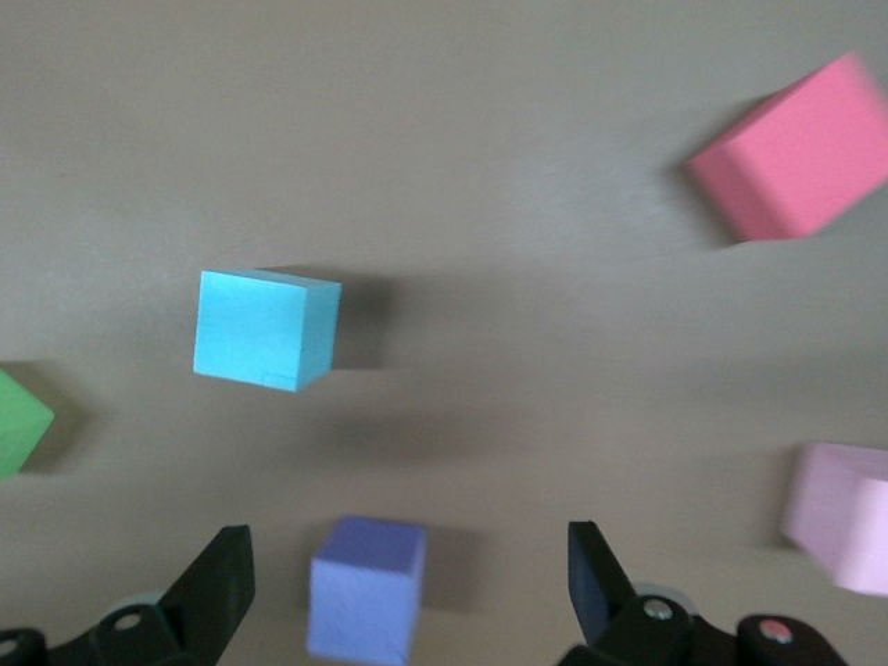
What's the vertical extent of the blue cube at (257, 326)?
6.0 cm
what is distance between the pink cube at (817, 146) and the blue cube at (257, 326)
29.5 cm
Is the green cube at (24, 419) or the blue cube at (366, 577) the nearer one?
the blue cube
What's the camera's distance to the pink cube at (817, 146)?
24.9 cm
